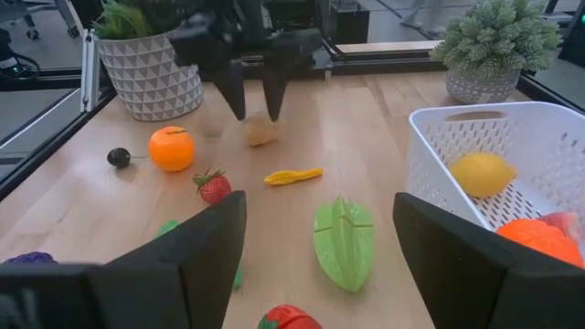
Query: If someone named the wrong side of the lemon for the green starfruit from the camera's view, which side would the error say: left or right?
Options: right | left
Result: right
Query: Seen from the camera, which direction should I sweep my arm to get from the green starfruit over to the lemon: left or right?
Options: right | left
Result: right
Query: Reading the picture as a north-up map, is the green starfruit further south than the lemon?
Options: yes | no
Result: yes
